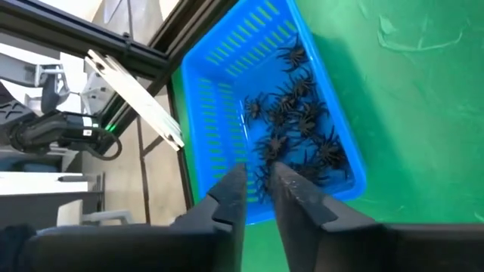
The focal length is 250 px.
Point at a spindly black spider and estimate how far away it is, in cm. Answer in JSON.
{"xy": [252, 104], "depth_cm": 22.8}
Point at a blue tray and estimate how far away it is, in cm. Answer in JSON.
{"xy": [232, 68], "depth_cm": 23.5}
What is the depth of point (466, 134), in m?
0.130
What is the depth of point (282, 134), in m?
0.203
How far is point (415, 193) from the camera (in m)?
0.141
